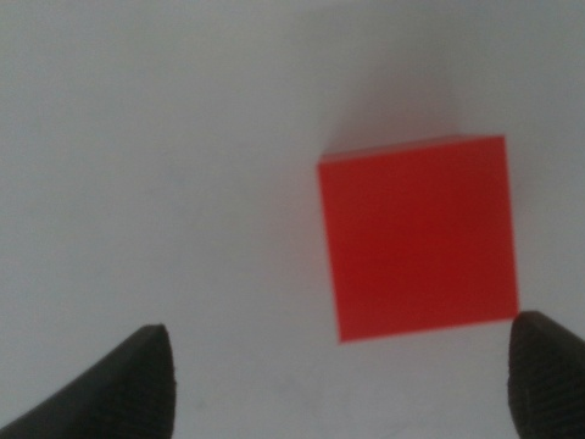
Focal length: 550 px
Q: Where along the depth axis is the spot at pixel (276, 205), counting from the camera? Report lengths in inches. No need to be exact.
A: About 8 in
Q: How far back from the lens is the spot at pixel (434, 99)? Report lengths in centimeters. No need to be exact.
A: About 19 cm
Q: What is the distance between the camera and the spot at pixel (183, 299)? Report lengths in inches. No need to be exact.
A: About 8 in
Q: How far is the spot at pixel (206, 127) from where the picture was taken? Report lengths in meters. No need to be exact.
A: About 0.19 m
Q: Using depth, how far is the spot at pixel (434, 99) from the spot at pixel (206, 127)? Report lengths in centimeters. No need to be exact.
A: About 8 cm
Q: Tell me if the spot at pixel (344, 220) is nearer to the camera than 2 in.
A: No
